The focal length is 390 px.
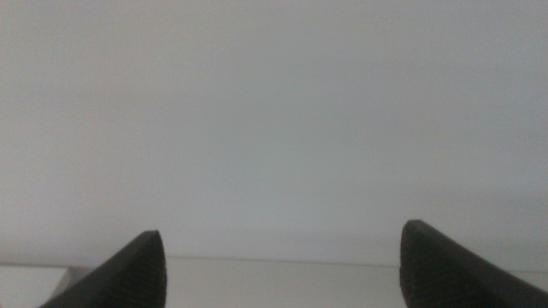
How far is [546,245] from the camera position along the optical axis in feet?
2.229

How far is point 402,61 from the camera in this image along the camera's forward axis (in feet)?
1.767

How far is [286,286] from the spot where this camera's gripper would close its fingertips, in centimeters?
56.2

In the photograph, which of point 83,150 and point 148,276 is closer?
point 148,276

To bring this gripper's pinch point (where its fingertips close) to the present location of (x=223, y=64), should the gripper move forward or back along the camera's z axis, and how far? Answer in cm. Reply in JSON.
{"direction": "forward", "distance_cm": 42.1}

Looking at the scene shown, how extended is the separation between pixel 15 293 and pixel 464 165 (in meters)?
0.732

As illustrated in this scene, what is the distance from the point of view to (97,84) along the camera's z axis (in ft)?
1.811

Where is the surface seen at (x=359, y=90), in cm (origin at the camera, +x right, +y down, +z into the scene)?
(12.2, -9.1, 55.7)

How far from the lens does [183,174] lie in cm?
61.6

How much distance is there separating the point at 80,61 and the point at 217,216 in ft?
1.026

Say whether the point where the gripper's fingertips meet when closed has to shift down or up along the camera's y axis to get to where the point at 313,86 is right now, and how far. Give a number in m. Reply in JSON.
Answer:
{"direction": "up", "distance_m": 0.127}

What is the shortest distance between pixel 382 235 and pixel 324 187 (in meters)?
0.141

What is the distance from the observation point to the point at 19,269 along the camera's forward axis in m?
0.655

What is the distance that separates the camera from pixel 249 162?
0.608 m

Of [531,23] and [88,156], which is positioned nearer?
[531,23]

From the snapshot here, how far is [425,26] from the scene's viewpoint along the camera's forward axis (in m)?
0.518

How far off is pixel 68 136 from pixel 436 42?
1.792 ft

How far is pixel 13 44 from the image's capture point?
0.528 m

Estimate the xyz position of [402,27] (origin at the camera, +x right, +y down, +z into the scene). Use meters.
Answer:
(0.170, -0.168, 0.519)

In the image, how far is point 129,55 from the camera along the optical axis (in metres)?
0.535

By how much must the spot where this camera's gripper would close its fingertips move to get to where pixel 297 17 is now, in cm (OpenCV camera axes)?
(2.7, -21.1, 39.3)

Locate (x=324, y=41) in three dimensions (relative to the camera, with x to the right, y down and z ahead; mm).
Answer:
(68, -152, 526)

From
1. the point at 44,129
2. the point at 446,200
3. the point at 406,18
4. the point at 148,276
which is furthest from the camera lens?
the point at 446,200

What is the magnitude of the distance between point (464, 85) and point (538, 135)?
0.491 ft

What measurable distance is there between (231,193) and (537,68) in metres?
0.483

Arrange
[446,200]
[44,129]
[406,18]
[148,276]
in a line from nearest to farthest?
[148,276] < [406,18] < [44,129] < [446,200]

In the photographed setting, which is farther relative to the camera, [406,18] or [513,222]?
[513,222]
